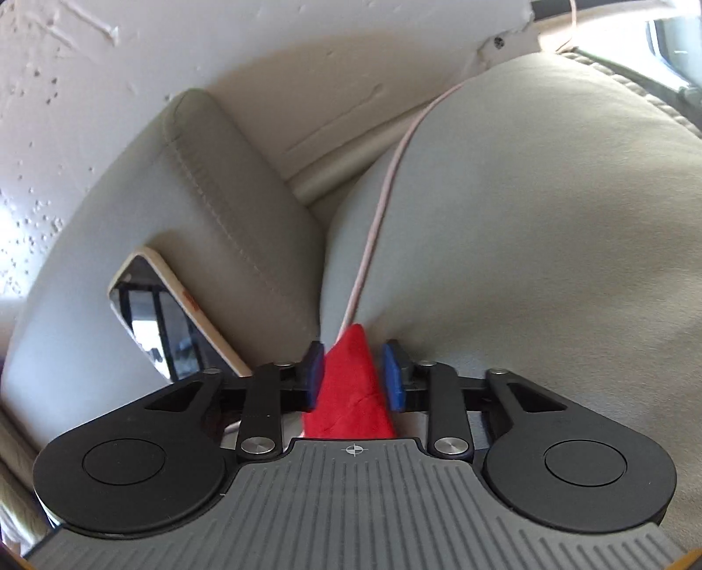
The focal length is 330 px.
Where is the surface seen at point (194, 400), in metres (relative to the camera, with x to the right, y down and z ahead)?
(-0.041, 0.030, 0.070)

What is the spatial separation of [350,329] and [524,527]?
0.144 metres

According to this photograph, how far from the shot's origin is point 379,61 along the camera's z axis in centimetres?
25.9

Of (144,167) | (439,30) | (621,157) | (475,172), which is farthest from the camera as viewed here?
(439,30)

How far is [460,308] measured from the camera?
0.135 metres

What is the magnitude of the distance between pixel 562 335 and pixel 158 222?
240 millimetres

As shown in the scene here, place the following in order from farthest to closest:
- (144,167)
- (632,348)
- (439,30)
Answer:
(439,30), (144,167), (632,348)

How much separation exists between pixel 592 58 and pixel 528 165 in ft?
1.043

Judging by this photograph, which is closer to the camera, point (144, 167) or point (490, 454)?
point (490, 454)

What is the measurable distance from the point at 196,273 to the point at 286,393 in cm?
15.6

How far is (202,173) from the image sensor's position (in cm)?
19.5

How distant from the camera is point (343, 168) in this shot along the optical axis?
0.314m

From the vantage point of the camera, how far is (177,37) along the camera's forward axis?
0.651 ft

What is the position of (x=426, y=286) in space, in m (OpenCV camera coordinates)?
(0.032, 0.003, 0.153)

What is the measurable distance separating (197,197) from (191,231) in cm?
2.3

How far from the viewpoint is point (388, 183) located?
20.2cm

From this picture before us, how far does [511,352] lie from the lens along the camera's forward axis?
0.111 m

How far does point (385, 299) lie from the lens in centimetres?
17.1

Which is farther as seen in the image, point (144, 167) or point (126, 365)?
point (126, 365)

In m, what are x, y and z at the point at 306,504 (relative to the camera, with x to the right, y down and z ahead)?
(-0.008, 0.036, 0.042)

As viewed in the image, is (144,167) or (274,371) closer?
(274,371)

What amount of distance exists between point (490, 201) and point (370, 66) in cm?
20.7

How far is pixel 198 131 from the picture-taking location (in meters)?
0.197
